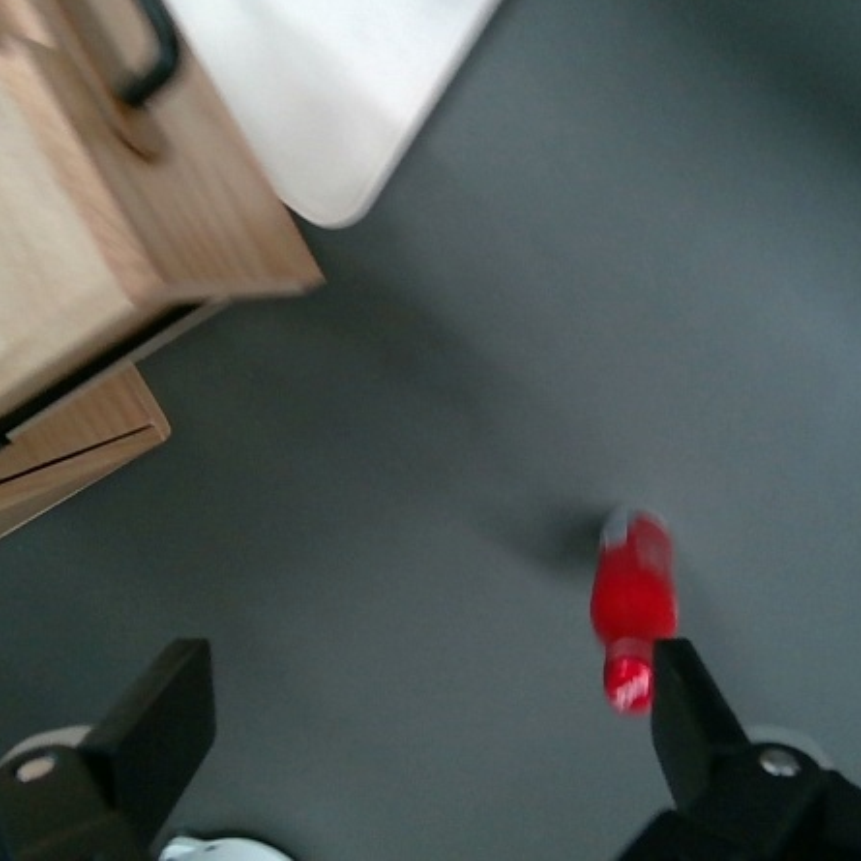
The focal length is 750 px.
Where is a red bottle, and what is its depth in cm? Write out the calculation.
Pixel: (631, 594)
Edges: (591, 612), (676, 612)
Span in pixels = 676 − 591 = 85 px
Actual span ≈ 5.0 cm
Distance = focal length × actual span / span in pixels = 750 × 5.0 / 85 = 44.1 cm
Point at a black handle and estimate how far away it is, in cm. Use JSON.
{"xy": [138, 88], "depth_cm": 28.7}
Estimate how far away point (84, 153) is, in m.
0.246
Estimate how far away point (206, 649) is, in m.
0.159
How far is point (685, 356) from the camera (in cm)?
51.9
